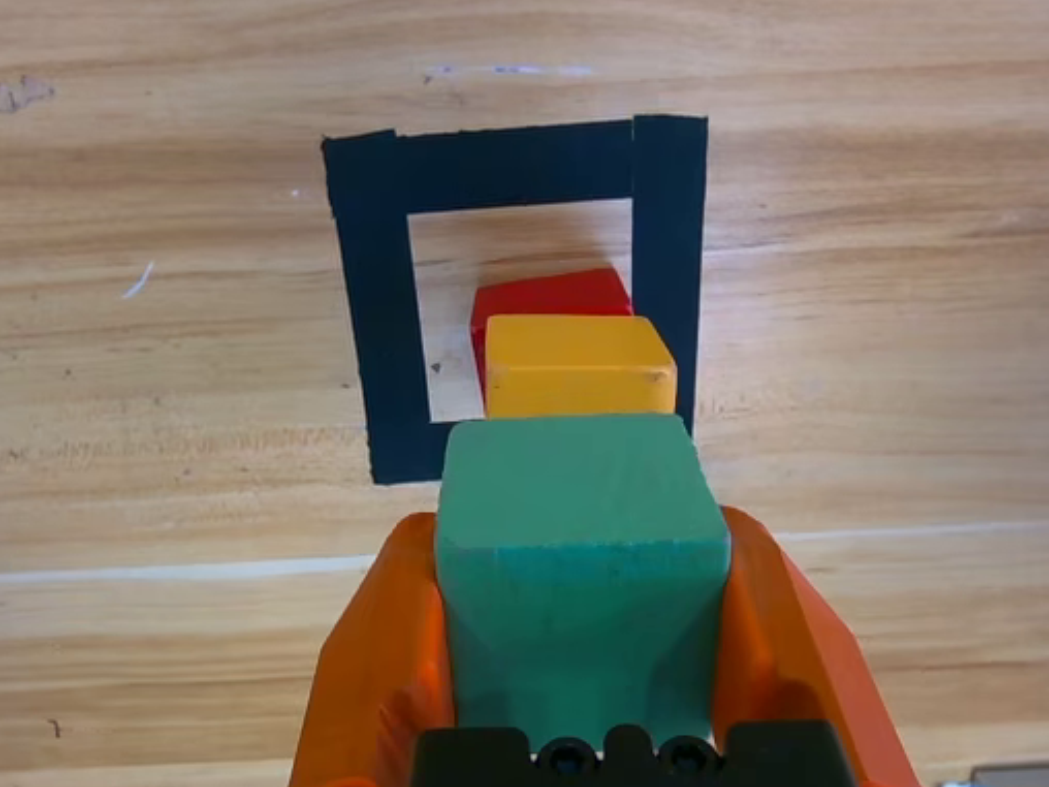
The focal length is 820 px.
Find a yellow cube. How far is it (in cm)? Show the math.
Pixel: (554, 364)
Endpoints: (486, 366), (674, 366)
Apparent size = 674 - 486 = 188 px
Physical size ~ 3.8 cm
Distance from the camera = focal length * physical size / apparent size = 820 * 3.8 / 188 = 16.6 cm
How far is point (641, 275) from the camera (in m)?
0.233
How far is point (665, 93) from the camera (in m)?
0.211
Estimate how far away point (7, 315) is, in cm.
23.6
